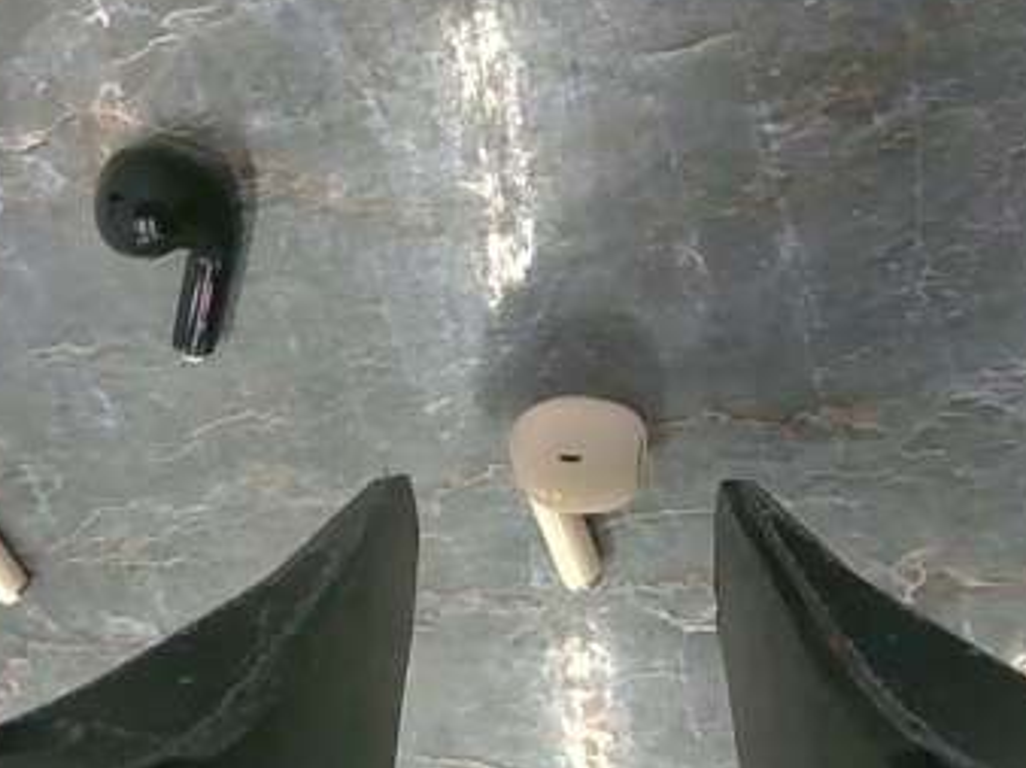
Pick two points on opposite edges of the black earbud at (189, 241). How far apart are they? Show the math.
True size ≈ 2.4 cm
Edges: (128, 149), (227, 298)
Apparent size = √((227 - 128)² + (298 - 149)²) = 179 px
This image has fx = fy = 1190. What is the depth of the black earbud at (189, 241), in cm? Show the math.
Depth = focal length · true size / apparent size = 1190 · 2.4 / 179 = 16.0 cm
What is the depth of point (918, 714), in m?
0.08
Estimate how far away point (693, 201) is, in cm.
14.4
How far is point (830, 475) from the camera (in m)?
0.16
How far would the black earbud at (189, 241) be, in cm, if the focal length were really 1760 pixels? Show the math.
Depth = focal length · true size / apparent size = 1760 · 2.4 / 179 = 23.6 cm
